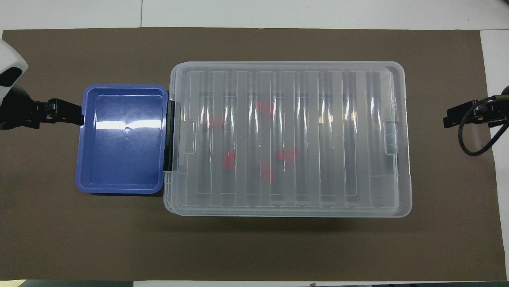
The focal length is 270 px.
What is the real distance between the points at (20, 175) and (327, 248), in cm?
97.1
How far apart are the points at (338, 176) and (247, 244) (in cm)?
35.0
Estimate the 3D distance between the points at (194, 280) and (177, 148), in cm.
41.8
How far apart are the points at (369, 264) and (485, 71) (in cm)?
71.8
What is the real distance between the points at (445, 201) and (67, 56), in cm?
128.6
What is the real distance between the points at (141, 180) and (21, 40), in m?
0.630
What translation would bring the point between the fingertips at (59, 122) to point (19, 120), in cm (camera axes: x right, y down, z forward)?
2.9, 0.7, -12.7
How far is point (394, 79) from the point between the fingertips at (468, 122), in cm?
20.4
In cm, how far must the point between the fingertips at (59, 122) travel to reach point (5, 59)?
20.8
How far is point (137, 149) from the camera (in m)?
0.849
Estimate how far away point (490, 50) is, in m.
0.889
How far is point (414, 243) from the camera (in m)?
0.818
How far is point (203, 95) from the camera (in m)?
0.833
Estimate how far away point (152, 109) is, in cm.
86.8
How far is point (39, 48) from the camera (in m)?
0.902
